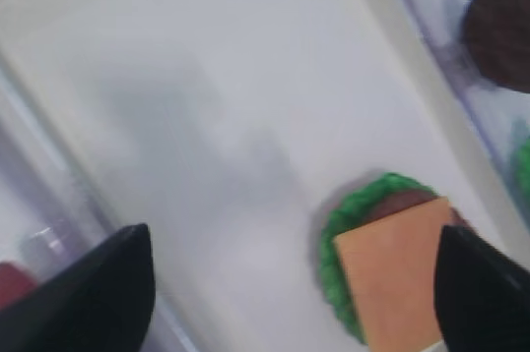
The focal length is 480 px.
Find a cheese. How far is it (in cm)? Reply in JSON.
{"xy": [386, 255], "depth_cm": 28.7}
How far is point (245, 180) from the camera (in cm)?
31.4
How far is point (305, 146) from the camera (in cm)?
33.0
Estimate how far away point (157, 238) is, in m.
0.29
